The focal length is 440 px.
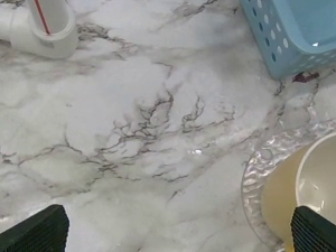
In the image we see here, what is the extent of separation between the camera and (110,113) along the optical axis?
1.219 feet

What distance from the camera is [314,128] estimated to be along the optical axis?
39.1 cm

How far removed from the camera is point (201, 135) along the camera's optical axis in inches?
14.82

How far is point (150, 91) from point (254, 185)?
0.394 ft

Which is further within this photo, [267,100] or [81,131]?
[267,100]

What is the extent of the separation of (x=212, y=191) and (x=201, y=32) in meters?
0.144

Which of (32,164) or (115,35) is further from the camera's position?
(115,35)

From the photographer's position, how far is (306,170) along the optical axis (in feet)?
1.176

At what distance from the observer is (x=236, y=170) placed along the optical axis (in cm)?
37.2

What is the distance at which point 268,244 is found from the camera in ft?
1.180

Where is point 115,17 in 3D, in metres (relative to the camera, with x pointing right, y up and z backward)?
(-0.045, 0.094, -0.394)

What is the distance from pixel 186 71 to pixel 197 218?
0.129 m

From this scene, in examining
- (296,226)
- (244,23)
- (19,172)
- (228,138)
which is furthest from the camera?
(244,23)

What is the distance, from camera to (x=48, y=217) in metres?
0.136

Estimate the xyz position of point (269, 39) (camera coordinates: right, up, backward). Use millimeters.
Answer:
(85, 71, -366)

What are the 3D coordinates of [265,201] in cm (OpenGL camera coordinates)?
(7.7, -6.0, -34.1)

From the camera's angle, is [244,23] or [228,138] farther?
[244,23]

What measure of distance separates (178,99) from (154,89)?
23mm

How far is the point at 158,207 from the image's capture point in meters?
0.357

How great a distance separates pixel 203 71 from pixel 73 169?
0.458 ft

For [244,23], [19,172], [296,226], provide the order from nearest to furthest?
[296,226] < [19,172] < [244,23]

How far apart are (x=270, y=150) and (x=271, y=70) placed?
0.071 metres

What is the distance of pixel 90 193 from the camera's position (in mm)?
353
